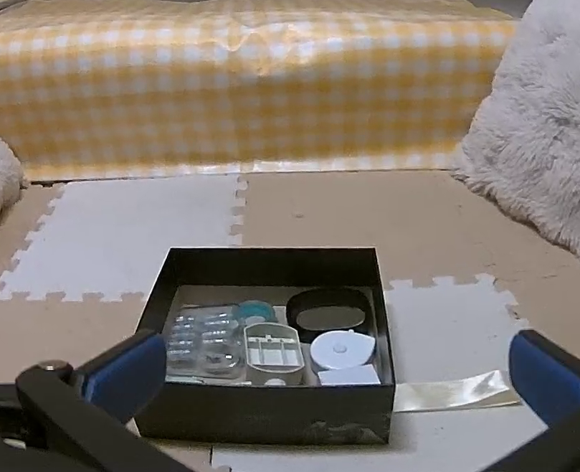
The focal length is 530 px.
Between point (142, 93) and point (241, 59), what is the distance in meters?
0.153

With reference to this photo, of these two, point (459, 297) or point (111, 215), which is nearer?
point (459, 297)

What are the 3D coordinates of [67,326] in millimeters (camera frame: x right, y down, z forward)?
(-234, 96, 520)

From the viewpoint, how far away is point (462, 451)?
0.375 meters

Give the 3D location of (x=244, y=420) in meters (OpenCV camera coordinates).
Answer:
(-0.036, 0.136, 0.378)

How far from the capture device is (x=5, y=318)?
52.5 cm

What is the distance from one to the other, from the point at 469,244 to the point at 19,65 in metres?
0.677

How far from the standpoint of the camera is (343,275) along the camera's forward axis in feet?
1.693

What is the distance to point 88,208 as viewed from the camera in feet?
2.407

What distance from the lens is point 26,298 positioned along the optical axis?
55.7cm

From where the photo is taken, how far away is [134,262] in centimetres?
61.7

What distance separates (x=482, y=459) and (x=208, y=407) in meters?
0.210

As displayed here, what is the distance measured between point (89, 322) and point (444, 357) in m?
0.355

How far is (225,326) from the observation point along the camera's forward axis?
19.78 inches

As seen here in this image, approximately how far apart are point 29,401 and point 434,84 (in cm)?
73.5

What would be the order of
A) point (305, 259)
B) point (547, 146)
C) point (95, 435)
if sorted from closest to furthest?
point (95, 435) → point (305, 259) → point (547, 146)

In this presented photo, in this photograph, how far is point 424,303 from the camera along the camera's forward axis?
0.535 m

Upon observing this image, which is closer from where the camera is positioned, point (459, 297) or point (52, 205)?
point (459, 297)

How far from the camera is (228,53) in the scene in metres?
0.693

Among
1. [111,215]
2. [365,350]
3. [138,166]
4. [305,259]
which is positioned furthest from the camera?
[138,166]

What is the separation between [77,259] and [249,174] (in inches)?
11.89

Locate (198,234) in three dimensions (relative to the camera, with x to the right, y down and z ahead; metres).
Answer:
(-0.116, -0.002, 0.669)

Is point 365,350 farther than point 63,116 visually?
No
